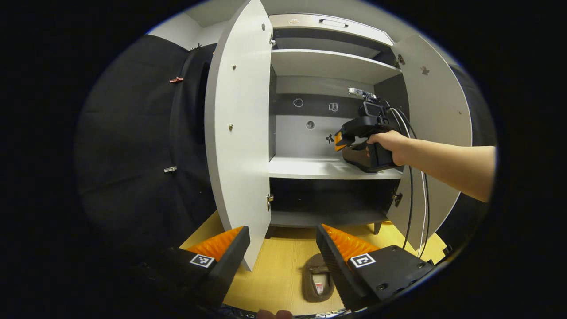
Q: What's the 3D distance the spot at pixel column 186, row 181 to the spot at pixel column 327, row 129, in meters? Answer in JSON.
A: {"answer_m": 0.960}
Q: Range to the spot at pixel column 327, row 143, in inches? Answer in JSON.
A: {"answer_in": 25.0}
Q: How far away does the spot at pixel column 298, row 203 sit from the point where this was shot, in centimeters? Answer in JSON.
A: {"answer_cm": 57.4}
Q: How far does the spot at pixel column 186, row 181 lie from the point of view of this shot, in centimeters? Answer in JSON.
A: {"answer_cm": 81.2}
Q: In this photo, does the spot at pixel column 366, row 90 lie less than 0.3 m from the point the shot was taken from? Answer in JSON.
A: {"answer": false}
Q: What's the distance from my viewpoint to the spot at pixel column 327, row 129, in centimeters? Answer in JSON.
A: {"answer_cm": 61.8}
